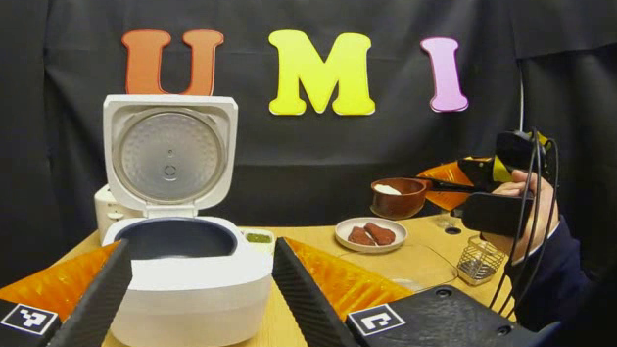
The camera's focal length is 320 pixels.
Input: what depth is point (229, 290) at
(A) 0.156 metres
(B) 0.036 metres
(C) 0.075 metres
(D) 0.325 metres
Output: (D)
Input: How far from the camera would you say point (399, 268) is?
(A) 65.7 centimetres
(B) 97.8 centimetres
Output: (A)
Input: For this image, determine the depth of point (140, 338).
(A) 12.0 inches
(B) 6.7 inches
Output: (A)
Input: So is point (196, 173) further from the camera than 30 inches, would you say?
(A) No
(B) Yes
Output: (A)
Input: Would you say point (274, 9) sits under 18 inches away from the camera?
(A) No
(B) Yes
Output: (A)
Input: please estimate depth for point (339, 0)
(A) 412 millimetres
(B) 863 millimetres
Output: (B)
